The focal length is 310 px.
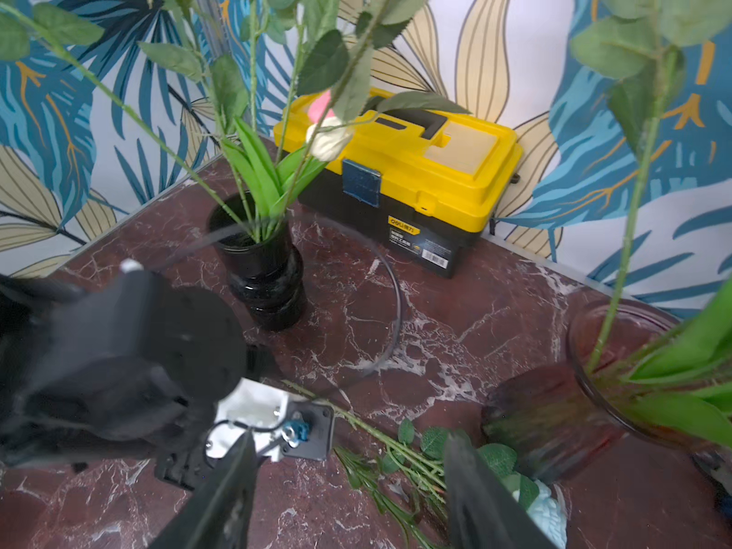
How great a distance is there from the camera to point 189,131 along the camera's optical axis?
707 millimetres

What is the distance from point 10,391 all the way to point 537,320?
553 mm

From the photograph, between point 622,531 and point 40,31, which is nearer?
point 40,31

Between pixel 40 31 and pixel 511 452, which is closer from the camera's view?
pixel 40 31

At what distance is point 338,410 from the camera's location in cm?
39.7

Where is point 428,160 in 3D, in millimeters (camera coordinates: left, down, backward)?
(-82, -142, -413)

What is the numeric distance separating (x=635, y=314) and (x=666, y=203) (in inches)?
11.60

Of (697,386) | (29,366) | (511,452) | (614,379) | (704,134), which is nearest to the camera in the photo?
(29,366)

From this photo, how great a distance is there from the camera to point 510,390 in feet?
1.187

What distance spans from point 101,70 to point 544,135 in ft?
2.471

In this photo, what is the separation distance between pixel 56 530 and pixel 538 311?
0.670 metres

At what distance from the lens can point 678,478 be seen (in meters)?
0.379

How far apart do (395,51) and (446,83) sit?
9.8 centimetres

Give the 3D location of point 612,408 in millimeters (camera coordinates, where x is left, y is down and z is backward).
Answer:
(-157, 80, -209)

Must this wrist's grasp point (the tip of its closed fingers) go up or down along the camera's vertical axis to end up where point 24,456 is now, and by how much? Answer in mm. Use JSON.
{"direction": "down", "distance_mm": 33}

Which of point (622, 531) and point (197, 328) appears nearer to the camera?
point (197, 328)

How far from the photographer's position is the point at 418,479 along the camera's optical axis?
1.188 feet

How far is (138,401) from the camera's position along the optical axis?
0.132 m

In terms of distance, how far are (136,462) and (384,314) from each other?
0.368 meters

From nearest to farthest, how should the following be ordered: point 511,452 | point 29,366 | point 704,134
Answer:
point 29,366
point 511,452
point 704,134

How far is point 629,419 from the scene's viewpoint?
0.206 meters

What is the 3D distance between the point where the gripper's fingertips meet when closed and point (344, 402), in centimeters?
33.6

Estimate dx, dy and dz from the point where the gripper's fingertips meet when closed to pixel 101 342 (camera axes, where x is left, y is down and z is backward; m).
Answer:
(0.097, -0.025, -0.018)

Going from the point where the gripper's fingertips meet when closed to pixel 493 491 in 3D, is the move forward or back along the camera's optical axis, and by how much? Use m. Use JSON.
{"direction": "back", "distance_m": 0.024}

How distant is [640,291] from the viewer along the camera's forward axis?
52.7cm

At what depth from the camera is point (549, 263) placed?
56.2cm

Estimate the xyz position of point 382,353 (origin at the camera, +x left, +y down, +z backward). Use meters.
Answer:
(-0.023, 0.107, -0.451)
